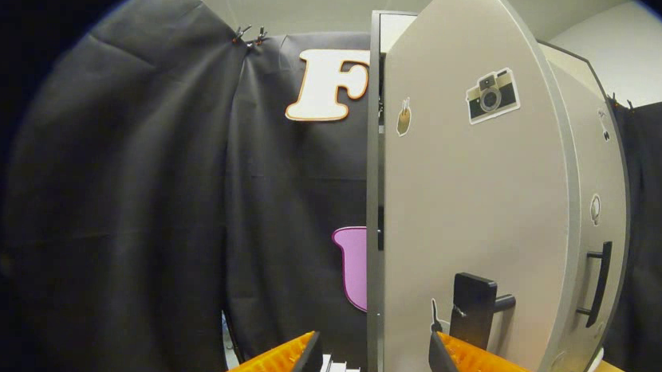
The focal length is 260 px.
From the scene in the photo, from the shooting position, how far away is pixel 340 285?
0.664 m

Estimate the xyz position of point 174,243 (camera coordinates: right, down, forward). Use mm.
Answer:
(-340, 118, 458)

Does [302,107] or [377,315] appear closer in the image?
[377,315]

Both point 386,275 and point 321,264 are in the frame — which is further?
point 321,264

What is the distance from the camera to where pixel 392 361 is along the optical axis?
0.845 feet

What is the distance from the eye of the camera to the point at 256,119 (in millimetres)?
720

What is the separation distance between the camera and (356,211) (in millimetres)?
679

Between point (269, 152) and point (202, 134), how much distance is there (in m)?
0.208

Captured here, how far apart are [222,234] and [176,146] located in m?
0.288

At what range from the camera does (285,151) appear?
2.327 ft

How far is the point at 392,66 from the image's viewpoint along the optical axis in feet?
1.104

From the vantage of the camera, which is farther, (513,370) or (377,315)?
(377,315)

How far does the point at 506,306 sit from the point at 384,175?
9.76 inches

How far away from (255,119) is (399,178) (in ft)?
1.883

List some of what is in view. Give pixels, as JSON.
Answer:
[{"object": "black handle", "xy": [476, 302]}]

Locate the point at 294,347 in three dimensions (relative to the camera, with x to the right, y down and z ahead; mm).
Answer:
(-24, 96, 110)

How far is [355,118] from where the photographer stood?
0.688 m

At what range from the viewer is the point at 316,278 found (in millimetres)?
671
